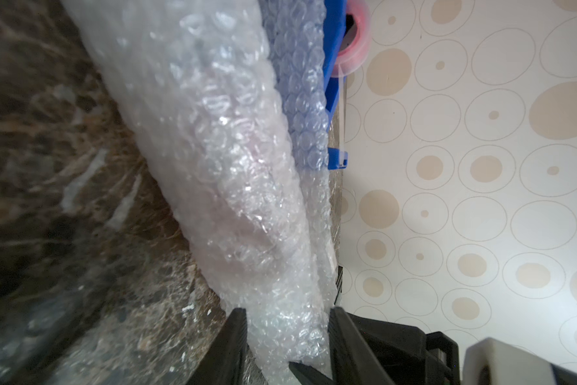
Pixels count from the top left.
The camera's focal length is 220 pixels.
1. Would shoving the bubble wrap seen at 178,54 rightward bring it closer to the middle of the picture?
yes
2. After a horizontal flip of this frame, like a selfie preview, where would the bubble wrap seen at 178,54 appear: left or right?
right
